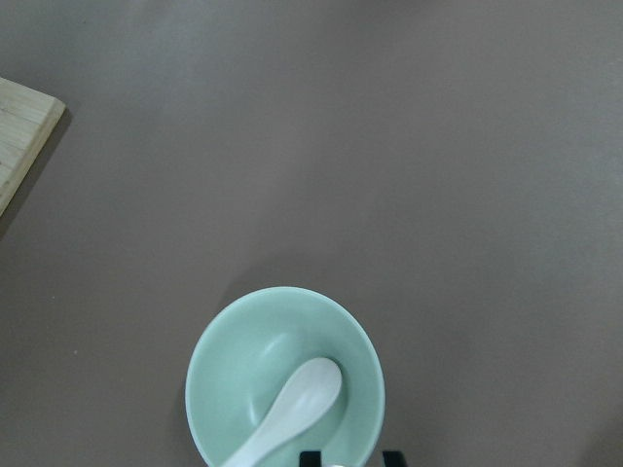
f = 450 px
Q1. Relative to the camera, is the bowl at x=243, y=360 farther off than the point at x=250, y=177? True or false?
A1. false

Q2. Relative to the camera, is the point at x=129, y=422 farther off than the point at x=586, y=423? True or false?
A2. true

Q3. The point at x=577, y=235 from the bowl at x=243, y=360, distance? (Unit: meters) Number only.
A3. 0.269

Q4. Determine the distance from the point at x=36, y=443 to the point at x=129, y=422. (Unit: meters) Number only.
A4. 0.089

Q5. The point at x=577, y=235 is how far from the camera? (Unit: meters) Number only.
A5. 0.337

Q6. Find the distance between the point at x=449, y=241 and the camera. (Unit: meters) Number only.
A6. 0.355

